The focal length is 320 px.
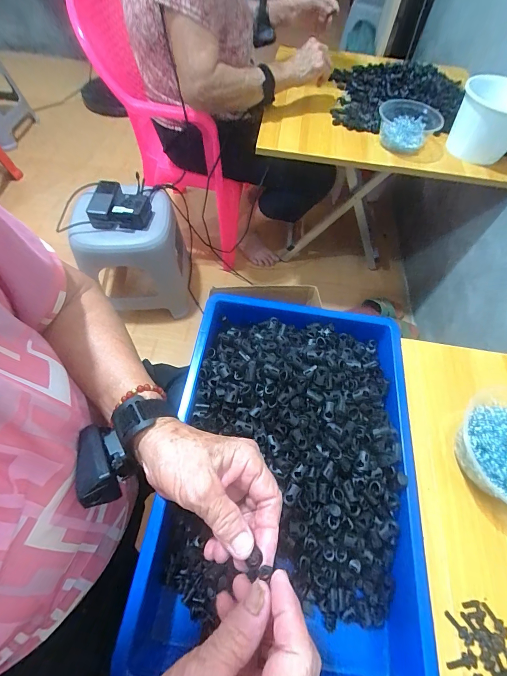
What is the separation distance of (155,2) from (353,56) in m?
0.65

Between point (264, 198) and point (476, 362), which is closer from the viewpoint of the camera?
point (476, 362)

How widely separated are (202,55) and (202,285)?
0.67m

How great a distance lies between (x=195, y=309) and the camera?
3.533ft

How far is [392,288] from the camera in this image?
1.19 meters

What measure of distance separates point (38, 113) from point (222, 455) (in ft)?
7.14

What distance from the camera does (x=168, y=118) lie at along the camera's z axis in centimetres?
80.3

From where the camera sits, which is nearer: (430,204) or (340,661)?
(340,661)

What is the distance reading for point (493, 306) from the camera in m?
0.74

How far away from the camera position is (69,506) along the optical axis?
280 millimetres

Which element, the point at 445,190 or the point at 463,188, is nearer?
the point at 463,188

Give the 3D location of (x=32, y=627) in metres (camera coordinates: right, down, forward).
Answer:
(-0.194, 0.254, 0.277)

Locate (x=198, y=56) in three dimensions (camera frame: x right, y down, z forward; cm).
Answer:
(-10.7, -54.3, 60.9)

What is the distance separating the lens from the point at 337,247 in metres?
1.20

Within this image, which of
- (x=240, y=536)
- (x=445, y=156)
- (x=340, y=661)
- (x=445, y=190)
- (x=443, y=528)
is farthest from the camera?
(x=445, y=190)

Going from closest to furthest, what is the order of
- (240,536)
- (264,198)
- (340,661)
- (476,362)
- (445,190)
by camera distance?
(240,536) < (340,661) < (476,362) < (264,198) < (445,190)

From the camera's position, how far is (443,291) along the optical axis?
0.95 m

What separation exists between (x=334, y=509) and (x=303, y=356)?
6.14 inches

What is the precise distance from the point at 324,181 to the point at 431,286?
1.863ft

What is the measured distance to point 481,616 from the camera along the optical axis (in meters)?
0.31

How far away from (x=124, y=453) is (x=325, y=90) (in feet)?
3.21

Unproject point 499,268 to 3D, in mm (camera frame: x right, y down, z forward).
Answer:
(565, -161, 725)

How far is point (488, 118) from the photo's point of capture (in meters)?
0.65
